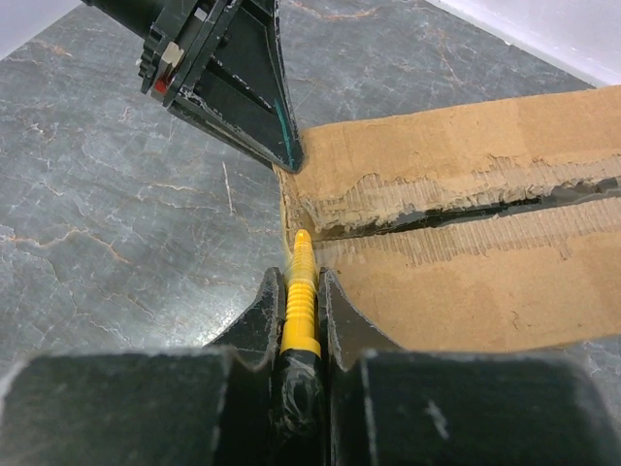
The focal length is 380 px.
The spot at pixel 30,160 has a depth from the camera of 44.3 centimeters.
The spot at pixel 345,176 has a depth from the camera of 22.9 centimeters.
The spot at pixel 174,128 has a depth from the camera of 45.5 centimeters.
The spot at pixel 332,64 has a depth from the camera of 48.7 centimeters.
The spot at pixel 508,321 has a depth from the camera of 19.8 centimeters.
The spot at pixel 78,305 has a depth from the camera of 37.9 centimeters.
